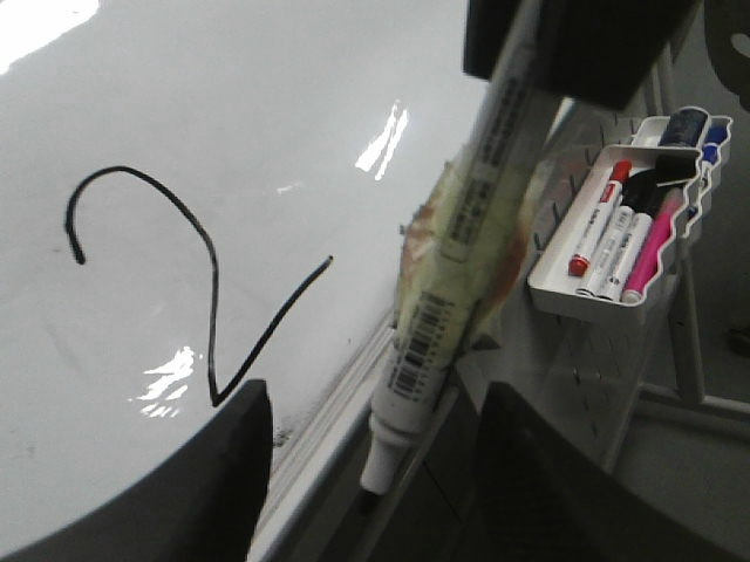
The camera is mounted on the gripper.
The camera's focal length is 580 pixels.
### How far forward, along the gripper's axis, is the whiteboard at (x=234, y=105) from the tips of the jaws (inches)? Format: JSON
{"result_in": 7.0}

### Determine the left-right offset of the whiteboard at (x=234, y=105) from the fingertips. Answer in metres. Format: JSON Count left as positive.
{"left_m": 0.062}

